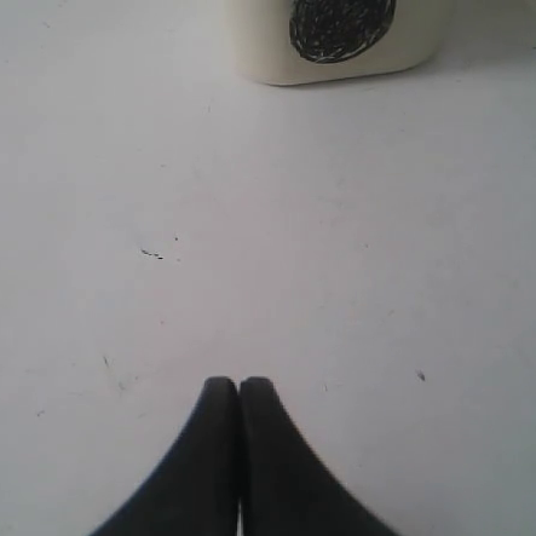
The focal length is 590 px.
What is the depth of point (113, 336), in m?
0.29
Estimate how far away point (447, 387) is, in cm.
26.0
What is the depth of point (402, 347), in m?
0.27
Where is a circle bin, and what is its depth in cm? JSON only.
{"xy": [340, 35], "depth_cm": 33.6}
